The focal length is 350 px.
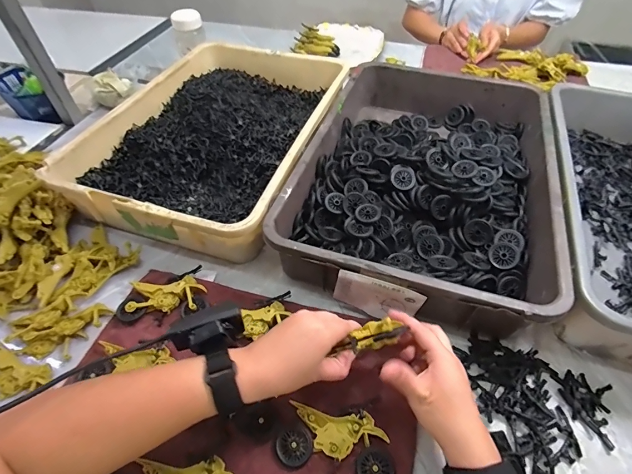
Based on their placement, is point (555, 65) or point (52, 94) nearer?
point (52, 94)

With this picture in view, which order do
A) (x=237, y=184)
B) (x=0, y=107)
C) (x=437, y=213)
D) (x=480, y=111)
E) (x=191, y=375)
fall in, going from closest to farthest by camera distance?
(x=191, y=375), (x=437, y=213), (x=237, y=184), (x=480, y=111), (x=0, y=107)

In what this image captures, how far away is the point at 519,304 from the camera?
0.367m

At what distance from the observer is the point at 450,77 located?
27.71 inches

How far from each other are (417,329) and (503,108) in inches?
21.93

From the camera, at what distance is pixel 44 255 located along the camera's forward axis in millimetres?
518

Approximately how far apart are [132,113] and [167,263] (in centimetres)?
32.0

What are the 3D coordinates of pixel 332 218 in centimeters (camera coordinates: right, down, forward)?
(2.5, -2.8, 54.5)

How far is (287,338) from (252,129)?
0.436 metres

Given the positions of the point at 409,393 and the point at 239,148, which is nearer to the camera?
the point at 409,393

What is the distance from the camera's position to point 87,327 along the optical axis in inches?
18.35

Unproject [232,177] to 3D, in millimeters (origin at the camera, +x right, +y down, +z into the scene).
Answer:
(-148, -105, 621)

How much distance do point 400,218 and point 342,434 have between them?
30.4cm

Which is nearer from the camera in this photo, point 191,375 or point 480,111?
point 191,375

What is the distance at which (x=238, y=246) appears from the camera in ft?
1.645

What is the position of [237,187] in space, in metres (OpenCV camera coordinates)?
(-0.138, -0.086, 0.616)

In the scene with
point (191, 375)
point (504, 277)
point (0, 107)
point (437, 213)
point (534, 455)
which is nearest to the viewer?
point (191, 375)

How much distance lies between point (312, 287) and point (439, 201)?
0.756 ft

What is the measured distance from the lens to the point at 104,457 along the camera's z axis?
298 millimetres

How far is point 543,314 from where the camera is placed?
0.360 metres

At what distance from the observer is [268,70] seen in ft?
2.669

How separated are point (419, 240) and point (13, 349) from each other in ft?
1.822

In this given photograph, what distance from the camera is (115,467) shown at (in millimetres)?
311
